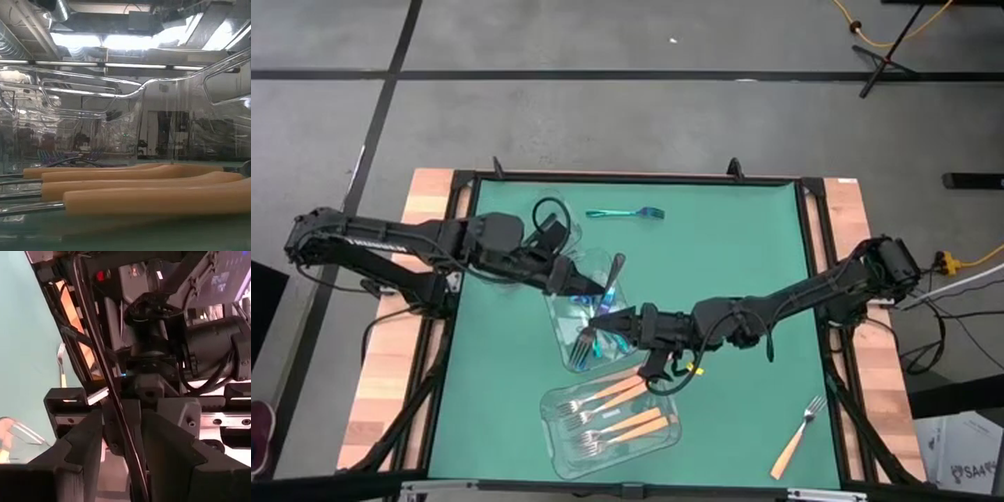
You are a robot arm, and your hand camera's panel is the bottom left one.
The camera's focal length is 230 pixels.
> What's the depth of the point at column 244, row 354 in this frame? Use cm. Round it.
approximately 24 centimeters
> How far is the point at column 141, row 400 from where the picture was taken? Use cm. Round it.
approximately 19 centimeters
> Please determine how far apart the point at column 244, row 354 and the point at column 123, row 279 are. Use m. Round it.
approximately 0.81 meters
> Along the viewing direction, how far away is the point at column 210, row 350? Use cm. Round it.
approximately 24 centimeters
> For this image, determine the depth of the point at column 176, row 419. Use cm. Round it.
approximately 16 centimeters
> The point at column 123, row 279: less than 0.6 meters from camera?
no
